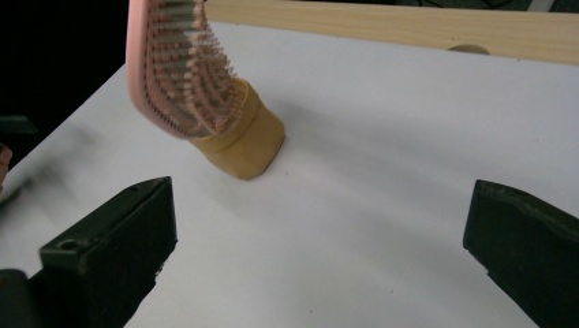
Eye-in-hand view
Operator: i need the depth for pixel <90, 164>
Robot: Somewhere near 16.9 inches.
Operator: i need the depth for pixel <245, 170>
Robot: Somewhere near 11.5 inches.
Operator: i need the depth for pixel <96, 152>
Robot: Somewhere near 17.3 inches.
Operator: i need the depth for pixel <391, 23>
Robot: Somewhere near 15.6 inches.
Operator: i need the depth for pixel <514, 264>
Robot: Somewhere near 2.9 inches.
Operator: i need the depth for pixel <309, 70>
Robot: Somewhere near 14.5 inches.
